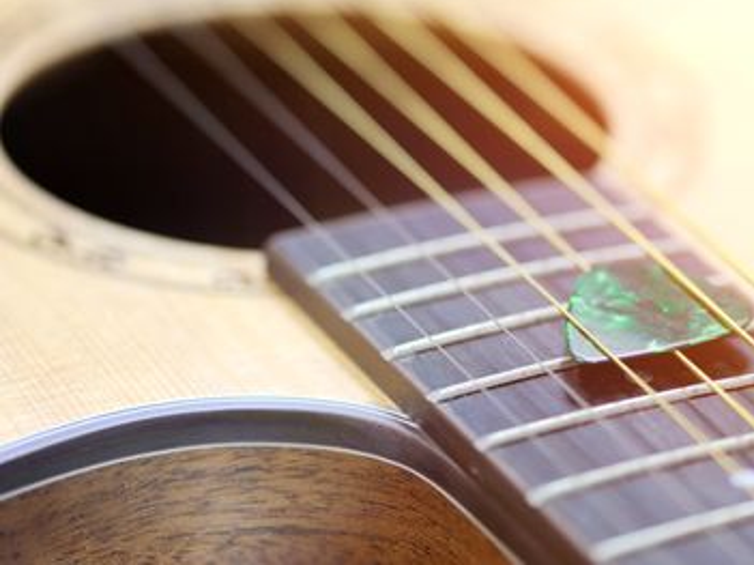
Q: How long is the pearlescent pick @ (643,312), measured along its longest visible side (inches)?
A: 1.1 in
